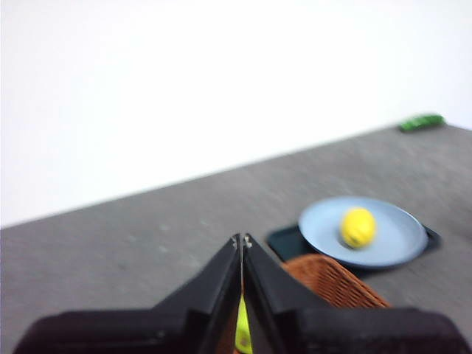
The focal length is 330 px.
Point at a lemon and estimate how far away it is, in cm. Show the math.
Pixel: (358, 225)
Edges: (358, 208), (358, 247)
Size in the image = 247 - 208 = 39 px
True size ~ 6.8 cm
Depth = focal length * true size / size in the image = 330 * 6.8 / 39 = 57.5 cm
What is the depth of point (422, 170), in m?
0.814
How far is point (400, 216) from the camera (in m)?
0.615
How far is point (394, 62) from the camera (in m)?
0.999
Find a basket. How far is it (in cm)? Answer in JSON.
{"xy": [318, 272], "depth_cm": 46.8}
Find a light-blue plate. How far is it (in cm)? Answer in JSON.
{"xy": [400, 241], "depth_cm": 57.3}
